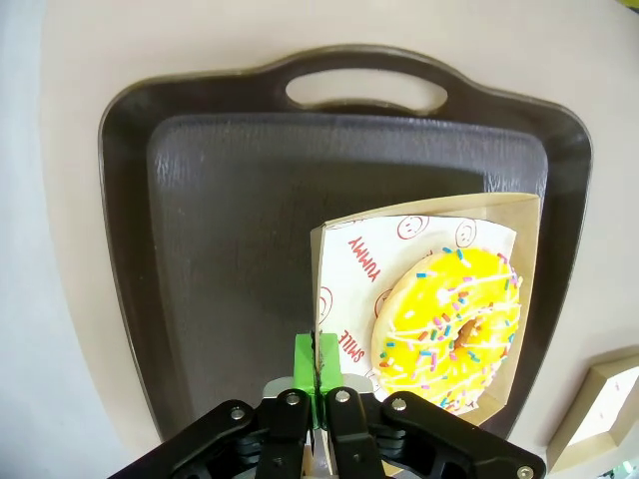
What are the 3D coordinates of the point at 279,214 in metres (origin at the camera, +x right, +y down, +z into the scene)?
(-0.023, -0.018, 0.209)

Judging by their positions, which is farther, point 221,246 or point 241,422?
point 221,246

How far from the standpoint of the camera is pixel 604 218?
0.216 meters

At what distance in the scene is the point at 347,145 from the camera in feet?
0.646

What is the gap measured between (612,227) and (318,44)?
0.255 metres

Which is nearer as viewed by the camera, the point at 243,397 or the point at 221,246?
the point at 221,246

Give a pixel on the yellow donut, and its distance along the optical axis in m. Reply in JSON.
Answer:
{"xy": [449, 328], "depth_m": 0.158}

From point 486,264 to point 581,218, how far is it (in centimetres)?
9.1

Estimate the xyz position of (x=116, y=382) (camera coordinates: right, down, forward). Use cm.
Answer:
(-16.7, 11.4, 25.1)

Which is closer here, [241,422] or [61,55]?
[241,422]

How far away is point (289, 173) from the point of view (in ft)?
0.659

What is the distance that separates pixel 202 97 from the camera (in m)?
0.176

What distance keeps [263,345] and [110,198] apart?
13.6 cm

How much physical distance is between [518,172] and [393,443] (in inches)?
7.23

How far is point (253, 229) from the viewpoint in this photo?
0.211m

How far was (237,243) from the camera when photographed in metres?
0.213

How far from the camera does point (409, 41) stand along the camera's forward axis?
7.04 inches

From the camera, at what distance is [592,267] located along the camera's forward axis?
0.230 m
